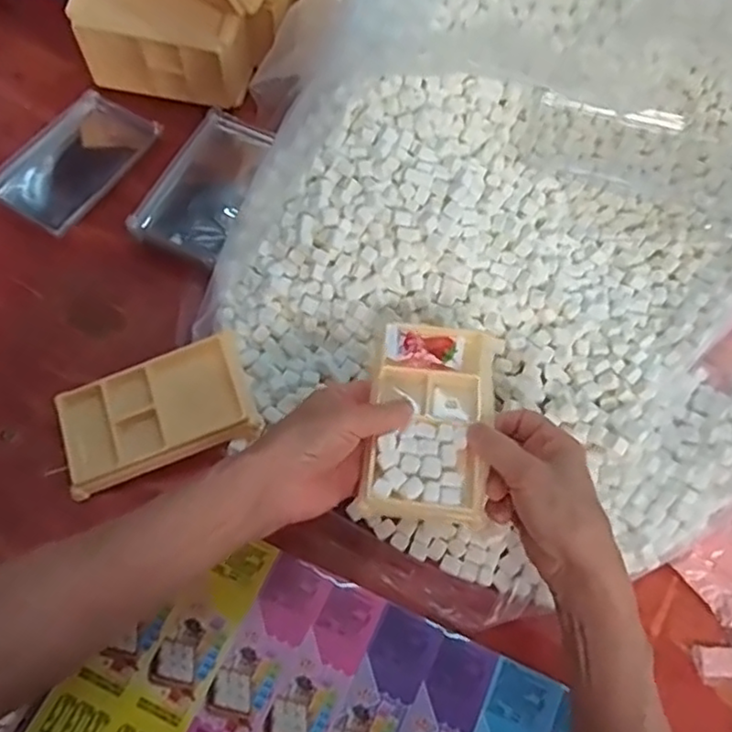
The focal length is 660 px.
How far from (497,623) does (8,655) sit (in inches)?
11.41

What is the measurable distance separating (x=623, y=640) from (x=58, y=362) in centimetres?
41.9

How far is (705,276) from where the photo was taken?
0.541 meters

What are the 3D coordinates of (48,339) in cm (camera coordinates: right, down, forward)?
(-24.1, -2.0, 50.2)

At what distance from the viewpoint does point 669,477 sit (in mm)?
475

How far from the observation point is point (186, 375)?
468 mm

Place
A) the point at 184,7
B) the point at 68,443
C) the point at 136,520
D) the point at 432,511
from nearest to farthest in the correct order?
the point at 136,520 < the point at 432,511 < the point at 68,443 < the point at 184,7

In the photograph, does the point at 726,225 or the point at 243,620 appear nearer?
the point at 243,620

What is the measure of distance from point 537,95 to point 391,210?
20.7 cm

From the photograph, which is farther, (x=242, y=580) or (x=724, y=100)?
(x=724, y=100)

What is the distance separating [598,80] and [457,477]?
40.3 centimetres

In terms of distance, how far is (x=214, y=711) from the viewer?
41.2 centimetres

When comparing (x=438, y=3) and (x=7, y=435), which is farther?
(x=438, y=3)

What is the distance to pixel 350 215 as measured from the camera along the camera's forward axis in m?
0.508

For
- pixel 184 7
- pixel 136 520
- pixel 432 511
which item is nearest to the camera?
pixel 136 520

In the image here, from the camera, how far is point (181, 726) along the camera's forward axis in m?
0.407

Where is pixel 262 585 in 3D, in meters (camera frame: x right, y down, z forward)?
(-0.070, 0.147, 0.444)

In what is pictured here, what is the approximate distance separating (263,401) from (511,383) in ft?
0.615

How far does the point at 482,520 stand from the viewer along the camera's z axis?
1.319ft

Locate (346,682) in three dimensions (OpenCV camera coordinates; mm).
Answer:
(-13, 204, 426)

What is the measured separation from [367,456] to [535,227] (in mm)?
258

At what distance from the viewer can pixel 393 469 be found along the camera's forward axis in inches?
16.34

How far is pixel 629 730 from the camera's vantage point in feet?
1.064
